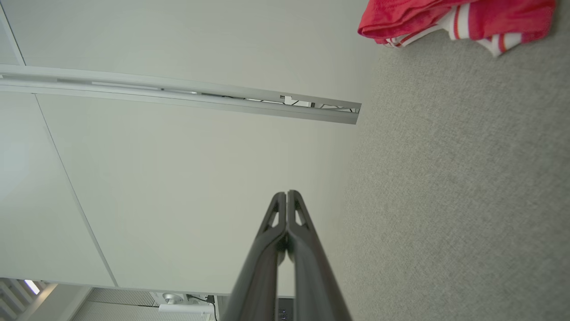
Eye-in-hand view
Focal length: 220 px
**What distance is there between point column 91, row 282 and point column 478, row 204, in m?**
1.430

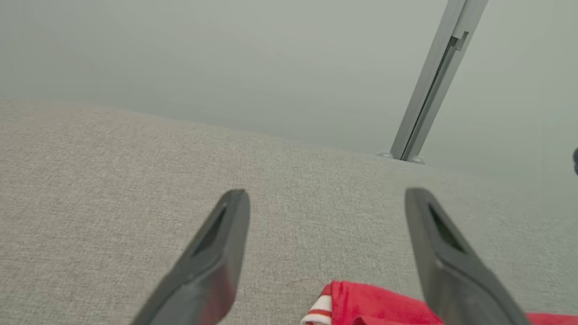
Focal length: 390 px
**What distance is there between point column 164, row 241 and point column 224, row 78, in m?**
0.498

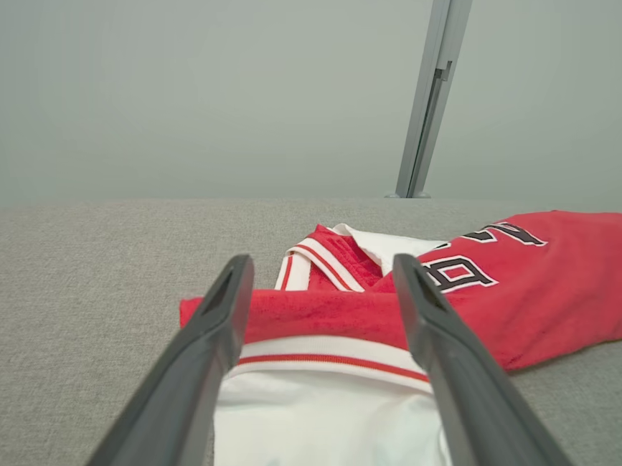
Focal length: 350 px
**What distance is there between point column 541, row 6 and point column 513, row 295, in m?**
0.650

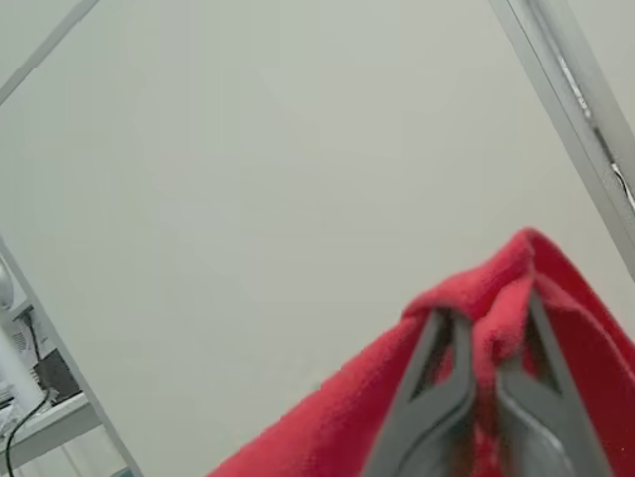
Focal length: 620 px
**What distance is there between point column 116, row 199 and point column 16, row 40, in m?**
0.272

